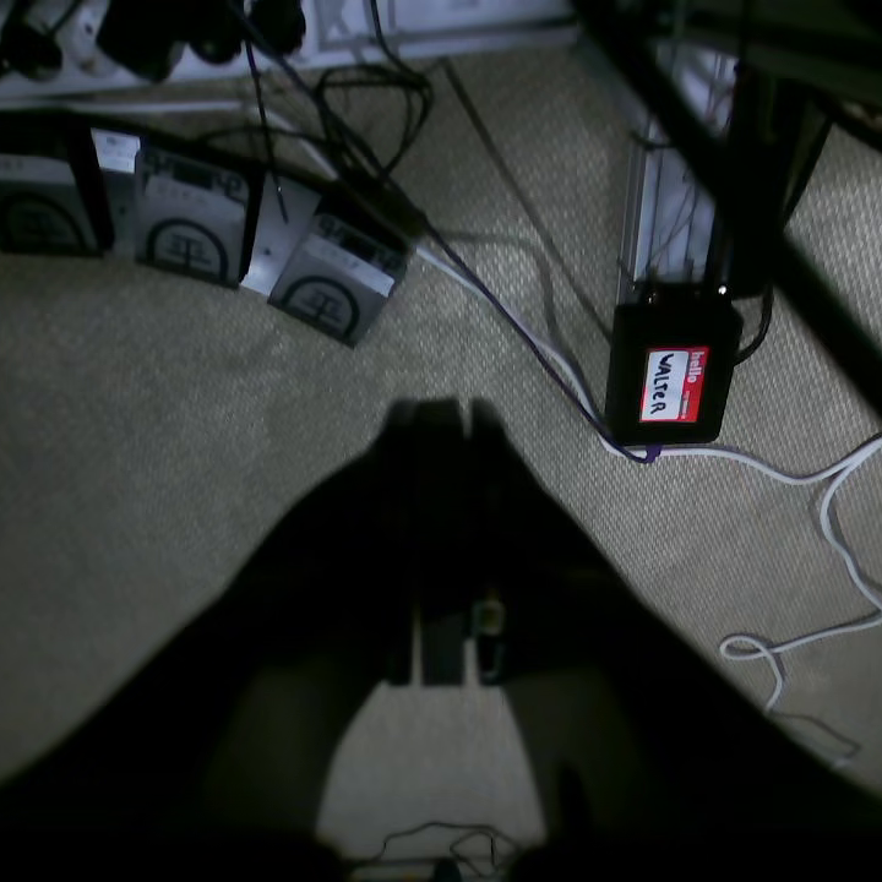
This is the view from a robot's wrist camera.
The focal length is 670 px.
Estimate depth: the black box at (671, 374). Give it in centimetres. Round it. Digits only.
59

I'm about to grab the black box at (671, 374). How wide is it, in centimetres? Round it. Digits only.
11

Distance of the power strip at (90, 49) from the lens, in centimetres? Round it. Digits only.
44

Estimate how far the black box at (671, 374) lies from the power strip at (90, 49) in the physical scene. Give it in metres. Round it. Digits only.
0.51

